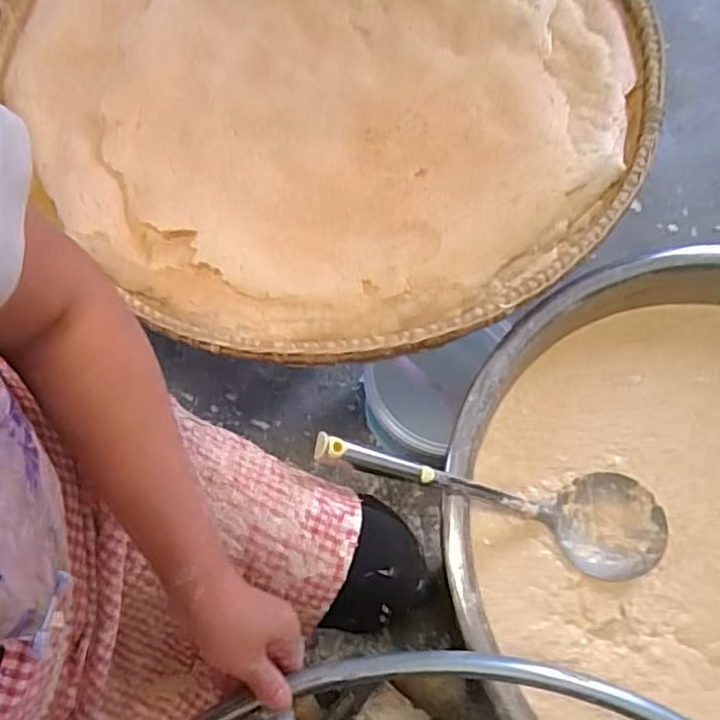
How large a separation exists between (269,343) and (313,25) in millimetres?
435

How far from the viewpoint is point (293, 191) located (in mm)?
732

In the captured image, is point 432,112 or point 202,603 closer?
point 202,603

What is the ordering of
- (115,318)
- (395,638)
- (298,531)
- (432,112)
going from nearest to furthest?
(115,318), (298,531), (432,112), (395,638)

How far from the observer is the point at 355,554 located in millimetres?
541

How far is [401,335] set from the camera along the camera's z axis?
2.164 ft

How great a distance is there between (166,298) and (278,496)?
270 millimetres

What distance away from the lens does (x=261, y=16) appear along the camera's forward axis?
82.4 cm

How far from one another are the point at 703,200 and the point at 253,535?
3.452 feet

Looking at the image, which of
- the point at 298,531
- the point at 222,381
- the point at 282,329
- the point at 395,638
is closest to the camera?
the point at 298,531

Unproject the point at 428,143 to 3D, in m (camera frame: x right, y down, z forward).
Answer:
(0.073, -0.245, 0.759)

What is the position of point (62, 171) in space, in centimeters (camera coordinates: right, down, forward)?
(-34.3, -21.4, 71.9)

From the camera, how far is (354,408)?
3.505ft

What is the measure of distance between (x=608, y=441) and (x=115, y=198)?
23.59 inches

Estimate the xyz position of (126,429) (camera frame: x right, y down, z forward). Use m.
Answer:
(-0.149, 0.044, 0.395)

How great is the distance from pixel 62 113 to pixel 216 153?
0.20 meters

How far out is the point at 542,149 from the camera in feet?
2.39

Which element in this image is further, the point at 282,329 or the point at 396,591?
the point at 282,329

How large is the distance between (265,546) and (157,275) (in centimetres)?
32.2

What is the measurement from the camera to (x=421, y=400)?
3.395 ft

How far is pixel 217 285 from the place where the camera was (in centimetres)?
67.9

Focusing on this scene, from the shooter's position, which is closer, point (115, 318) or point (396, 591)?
point (115, 318)

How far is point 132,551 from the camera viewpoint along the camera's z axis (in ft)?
1.57
